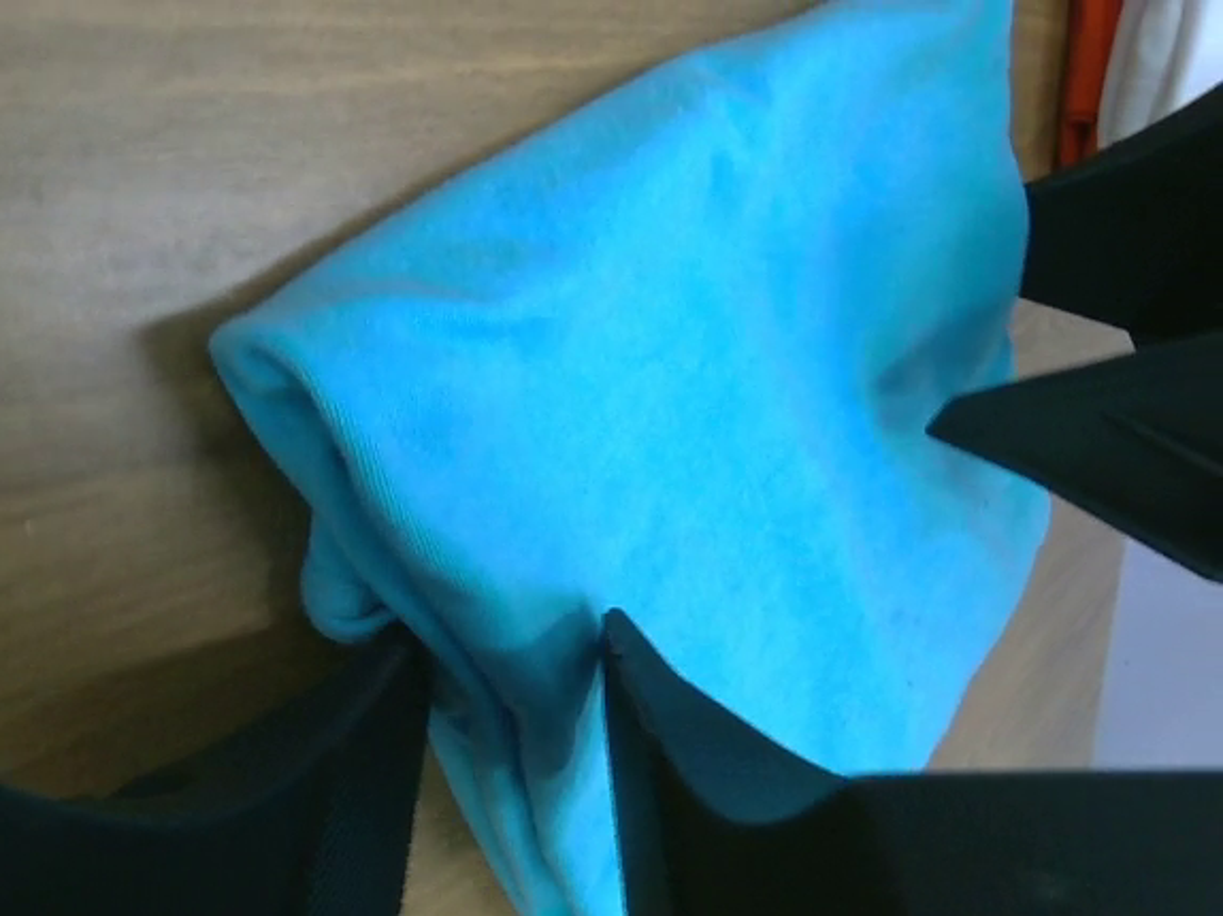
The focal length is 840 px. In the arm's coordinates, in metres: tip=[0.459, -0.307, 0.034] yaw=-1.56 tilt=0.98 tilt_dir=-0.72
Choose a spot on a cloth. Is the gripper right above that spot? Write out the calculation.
Cloth: at (638, 371)
Going straight down, the gripper lands at: (511, 626)
Gap right in the picture ≈ 0.030 m
Gap up in the picture ≈ 0.045 m
Picture right, in the arm's axes = (cos(yaw), sin(yaw)) = (cos(-1.56), sin(-1.56)) = (0.011, -1.000)
Picture up, in the arm's axes = (-sin(yaw), cos(yaw)) = (1.000, 0.011)
Move = gap right · picture right + gap up · picture up = 0.030 · (0.011, -1.000) + 0.045 · (1.000, 0.011) = (0.045, -0.030) m
New position = tip + move = (0.459, -0.307) + (0.045, -0.030) = (0.504, -0.337) m
Length of the move = √(0.045² + (-0.030)²) = 0.054 m
Lined up (within 0.02 m)? 0.054 ≥ 0.02, so no
